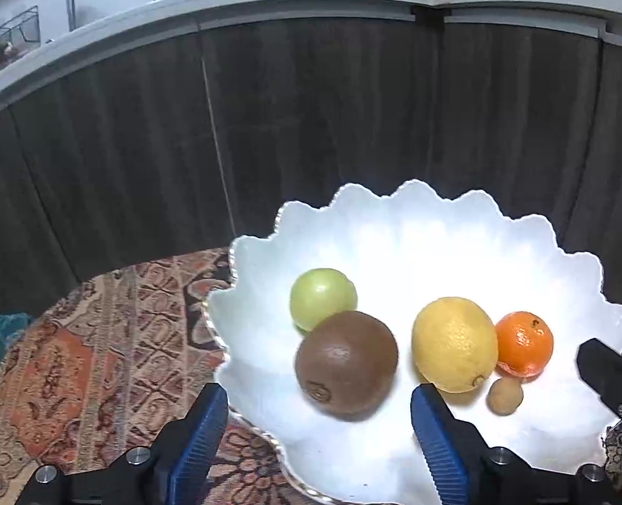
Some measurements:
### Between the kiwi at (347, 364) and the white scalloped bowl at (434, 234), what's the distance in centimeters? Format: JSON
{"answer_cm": 17.5}

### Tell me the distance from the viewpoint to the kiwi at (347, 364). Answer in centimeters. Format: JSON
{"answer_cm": 17.0}

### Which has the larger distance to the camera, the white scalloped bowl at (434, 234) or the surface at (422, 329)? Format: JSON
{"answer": "white scalloped bowl at (434, 234)"}

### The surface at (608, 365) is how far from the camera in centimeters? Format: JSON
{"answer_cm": 8.5}

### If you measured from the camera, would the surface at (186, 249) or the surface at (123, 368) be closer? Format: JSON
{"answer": "surface at (123, 368)"}

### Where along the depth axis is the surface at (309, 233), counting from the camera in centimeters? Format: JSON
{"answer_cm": 28.6}

